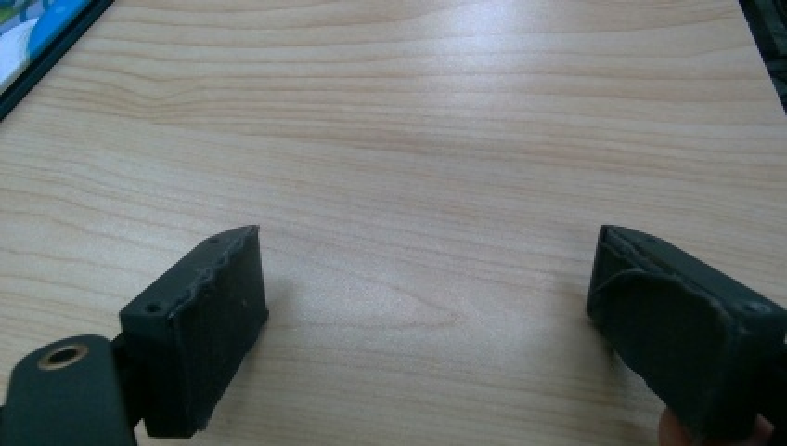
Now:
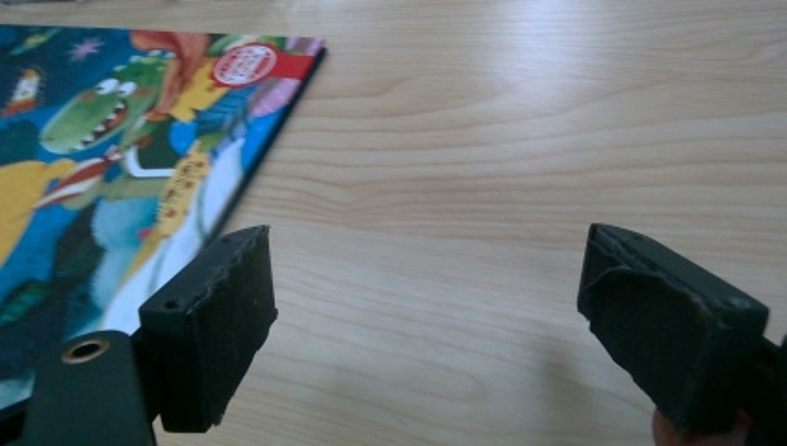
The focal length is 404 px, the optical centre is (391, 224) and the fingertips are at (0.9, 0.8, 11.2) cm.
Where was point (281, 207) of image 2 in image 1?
[78, 99]
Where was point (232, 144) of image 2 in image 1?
[22, 23]
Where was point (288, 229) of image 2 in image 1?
[83, 123]
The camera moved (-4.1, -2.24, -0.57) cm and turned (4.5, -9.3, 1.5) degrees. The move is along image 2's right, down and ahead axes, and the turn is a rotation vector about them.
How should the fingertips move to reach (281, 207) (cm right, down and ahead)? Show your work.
Same point in image 1: (78, 99)
Lens distortion: small
With the camera's turn undone = (78, 99) rotated by (-4.5, 9.3, -1.5) degrees = (174, 150)
Shift in x = 174 − 281 = -107 px
Pixels from centre = 174 − 391 = -217 px
Depth = (focal length × move right − pixels from centre × move ahead) / shift = (404 × (-4.1) − (-217) × (-0.57)) / (-107) = (-1656.4 − 123.69) / (-107) = -1780.09 / (-107) = 16.6 cm
Right of the camera = (x − centre x) × depth / focal length = (281 − 391) × 16.6 / 404 = -4.5 cm
Down from the camera = (y − centre y) × depth / focal length = (207 − 224) × 16.6 / 404 = -0.7 cm
From the fingertips = (right, down, depth) − fingertips = (-4.5, -0.7, 16.6) − (0.9, 0.8, 11.2) = (-5.4, -1.5, 5.4) cm
If I closed now, would that point be between the fingertips? no
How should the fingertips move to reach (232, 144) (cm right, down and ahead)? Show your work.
Same point in image 1: (22, 23)
Lens distortion: small
With the camera's turn undone = (22, 23) rotated by (-4.5, 9.3, -1.5) degrees = (133, 89)
Shift in x = 133 − 232 = -99 px
Pixels from centre = 133 − 391 = -258 px
Depth = (focal length × move right − pixels from centre × move ahead) / shift = (404 × (-4.1) − (-258) × (-0.57)) / (-99) = (-1656.4 − 147.06) / (-99) = -1803.46 / (-99) = 18.2 cm
Right of the camera = (x − centre x) × depth / focal length = (232 − 391) × 18.2 / 404 = -7.2 cm
Down from the camera = (y − centre y) × depth / focal length = (144 − 224) × 18.2 / 404 = -3.6 cm
From the fingertips = (right, down, depth) − fingertips = (-7.2, -3.6, 18.2) − (0.9, 0.8, 11.2) = (-8.1, -4.4, 7.0) cm
If I closed now, would that point be between the fingertips? no
